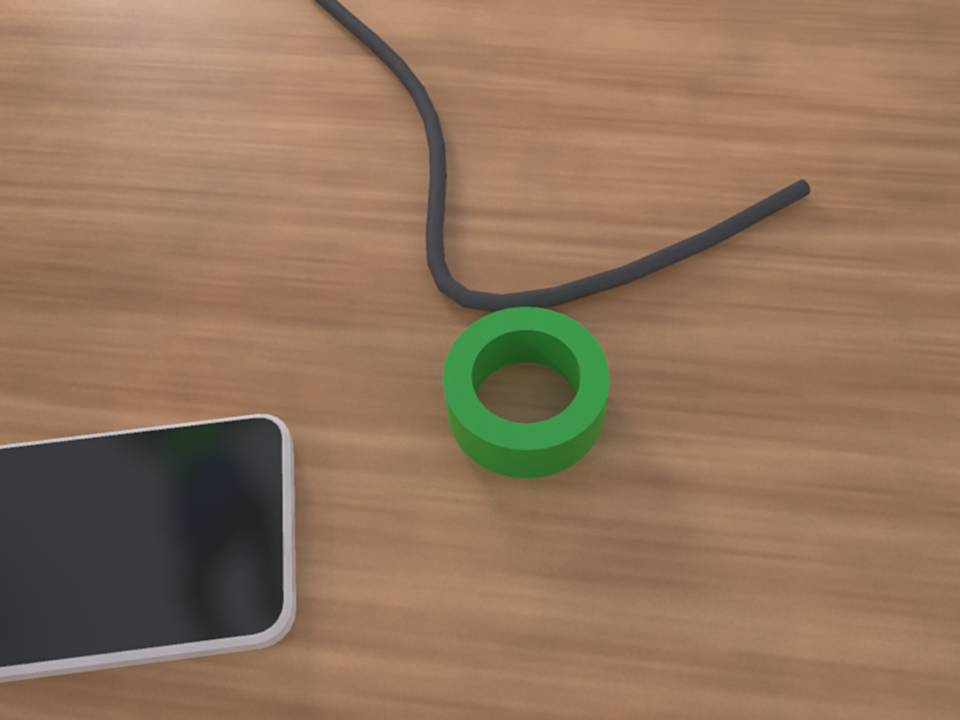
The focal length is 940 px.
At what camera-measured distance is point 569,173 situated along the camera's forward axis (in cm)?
34.3

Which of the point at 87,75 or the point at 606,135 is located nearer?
the point at 606,135

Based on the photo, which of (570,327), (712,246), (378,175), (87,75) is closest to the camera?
(570,327)

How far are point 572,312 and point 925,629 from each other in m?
0.138

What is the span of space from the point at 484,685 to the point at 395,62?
23.8cm

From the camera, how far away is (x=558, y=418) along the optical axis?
26.8 cm

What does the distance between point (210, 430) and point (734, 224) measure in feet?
0.603

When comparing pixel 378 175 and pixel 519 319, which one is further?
pixel 378 175

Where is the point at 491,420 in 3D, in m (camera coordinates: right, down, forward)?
(0.003, 0.017, 0.268)

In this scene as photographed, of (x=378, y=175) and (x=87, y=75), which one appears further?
(x=87, y=75)

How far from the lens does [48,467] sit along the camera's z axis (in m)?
0.278

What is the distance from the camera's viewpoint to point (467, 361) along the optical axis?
27.9 cm

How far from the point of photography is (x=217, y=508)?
0.882 feet

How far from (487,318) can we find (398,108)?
0.390 ft

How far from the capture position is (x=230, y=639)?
0.818ft

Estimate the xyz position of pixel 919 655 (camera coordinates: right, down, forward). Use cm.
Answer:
(11.6, 7.8, 24.8)

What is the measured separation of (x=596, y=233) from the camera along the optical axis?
327mm

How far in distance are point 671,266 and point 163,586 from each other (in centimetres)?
18.8

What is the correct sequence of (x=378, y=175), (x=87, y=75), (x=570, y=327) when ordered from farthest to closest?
1. (x=87, y=75)
2. (x=378, y=175)
3. (x=570, y=327)

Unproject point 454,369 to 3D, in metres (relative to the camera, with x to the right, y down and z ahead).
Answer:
(-0.008, 0.003, 0.278)

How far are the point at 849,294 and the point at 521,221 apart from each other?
0.369ft

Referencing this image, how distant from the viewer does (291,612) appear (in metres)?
0.254

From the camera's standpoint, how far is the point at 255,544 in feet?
0.862
